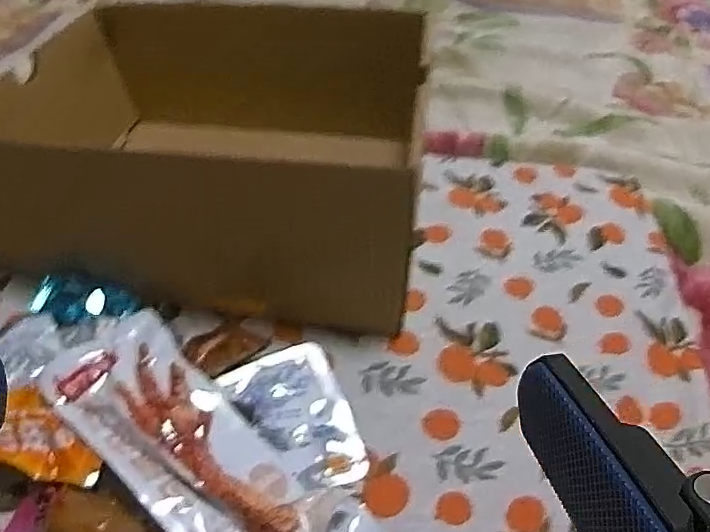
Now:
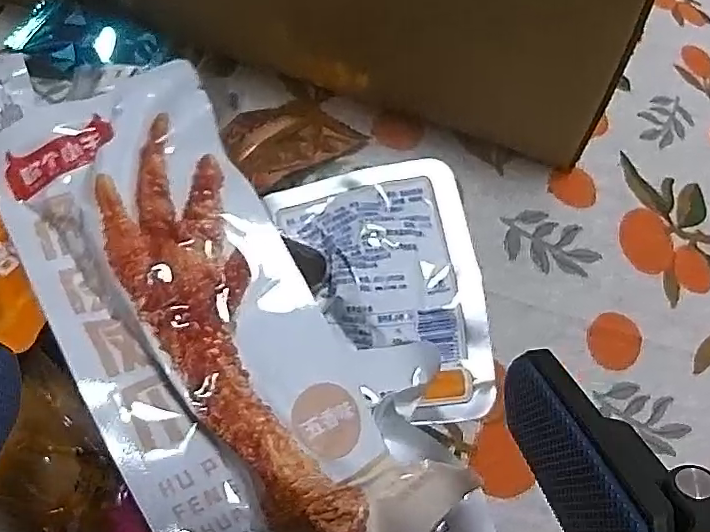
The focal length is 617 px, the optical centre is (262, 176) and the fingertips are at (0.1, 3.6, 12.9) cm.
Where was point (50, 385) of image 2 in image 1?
[113, 495]
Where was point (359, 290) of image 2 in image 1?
[275, 420]
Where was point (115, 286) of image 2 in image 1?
[141, 436]
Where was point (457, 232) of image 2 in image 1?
[328, 382]
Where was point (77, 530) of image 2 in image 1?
out of view
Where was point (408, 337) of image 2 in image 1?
[308, 441]
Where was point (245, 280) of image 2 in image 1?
[210, 421]
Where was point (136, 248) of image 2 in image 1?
[148, 415]
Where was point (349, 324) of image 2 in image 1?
[273, 439]
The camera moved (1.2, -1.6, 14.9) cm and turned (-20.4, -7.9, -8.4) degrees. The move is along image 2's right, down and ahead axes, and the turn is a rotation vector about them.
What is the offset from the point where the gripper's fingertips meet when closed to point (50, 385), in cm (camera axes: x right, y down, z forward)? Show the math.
In image 1: (113, 495)
Lens distortion: too large to triangulate
Estimated depth ≈ 15.5 cm
Right of the camera ≈ -5.8 cm
Down from the camera ≈ 5.7 cm
Offset = (right, down, depth) - fingertips = (-5.8, 5.7, 15.5) - (0.1, 3.6, 12.9) = (-5.9, 2.1, 2.6) cm
Between the fingers? no
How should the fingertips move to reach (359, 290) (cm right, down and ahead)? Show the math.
In image 1: (275, 420)
Lens distortion: too large to triangulate
Estimated depth ≈ 18.1 cm
Right of the camera = (x - centre x) · depth / focal length = (359 - 262) · 18.1 / 617 = 2.8 cm
Down from the camera = (y - centre y) · depth / focal length = (290 - 176) · 18.1 / 617 = 3.3 cm
Offset = (right, down, depth) - fingertips = (2.8, 3.3, 18.1) - (0.1, 3.6, 12.9) = (2.7, -0.3, 5.2) cm
Between the fingers? no
